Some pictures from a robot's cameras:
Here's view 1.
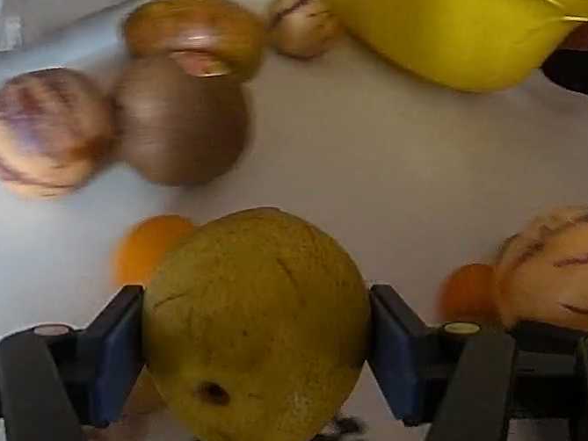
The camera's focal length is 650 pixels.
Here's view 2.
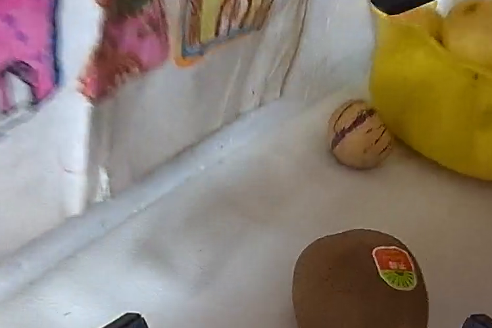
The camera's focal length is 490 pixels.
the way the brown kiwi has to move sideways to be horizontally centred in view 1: right.
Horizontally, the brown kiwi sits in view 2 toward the right.
